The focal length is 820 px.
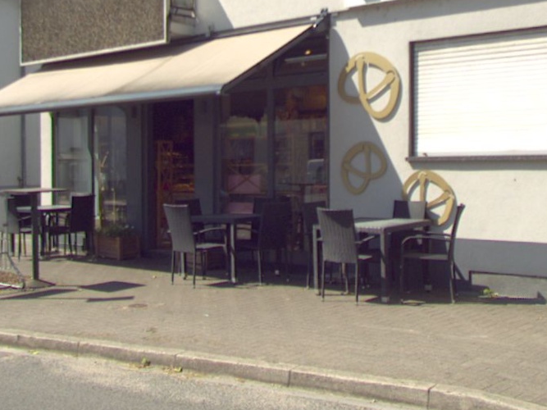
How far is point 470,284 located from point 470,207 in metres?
0.80

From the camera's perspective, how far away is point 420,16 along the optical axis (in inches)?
359

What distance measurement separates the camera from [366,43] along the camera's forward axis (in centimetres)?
957

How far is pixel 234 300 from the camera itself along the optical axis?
28.2 ft

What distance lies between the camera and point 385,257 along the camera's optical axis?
8865 mm

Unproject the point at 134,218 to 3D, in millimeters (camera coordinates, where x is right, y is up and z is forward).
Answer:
(-2119, -203, 12346)

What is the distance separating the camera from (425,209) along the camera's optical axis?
29.9 feet

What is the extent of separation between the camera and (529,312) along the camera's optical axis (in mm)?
7797

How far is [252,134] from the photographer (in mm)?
11082

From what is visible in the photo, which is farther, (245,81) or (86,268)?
(86,268)

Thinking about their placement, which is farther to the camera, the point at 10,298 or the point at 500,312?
the point at 10,298

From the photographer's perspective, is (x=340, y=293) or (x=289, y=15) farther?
(x=289, y=15)

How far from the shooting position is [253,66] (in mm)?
9108

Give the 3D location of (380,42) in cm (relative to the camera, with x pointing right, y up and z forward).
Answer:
(123, 183, 944)

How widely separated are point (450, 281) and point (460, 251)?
346mm

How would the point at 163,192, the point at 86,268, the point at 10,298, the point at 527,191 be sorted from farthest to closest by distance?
the point at 163,192
the point at 86,268
the point at 10,298
the point at 527,191

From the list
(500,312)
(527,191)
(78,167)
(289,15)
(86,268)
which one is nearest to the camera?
(500,312)

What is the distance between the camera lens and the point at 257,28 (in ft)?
34.8

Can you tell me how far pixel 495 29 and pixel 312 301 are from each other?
3.36m

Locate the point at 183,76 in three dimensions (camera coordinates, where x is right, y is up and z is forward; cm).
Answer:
(-109, 150, 977)

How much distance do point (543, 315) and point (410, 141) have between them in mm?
2556

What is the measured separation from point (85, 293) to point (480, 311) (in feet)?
14.2

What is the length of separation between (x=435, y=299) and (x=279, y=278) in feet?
7.32
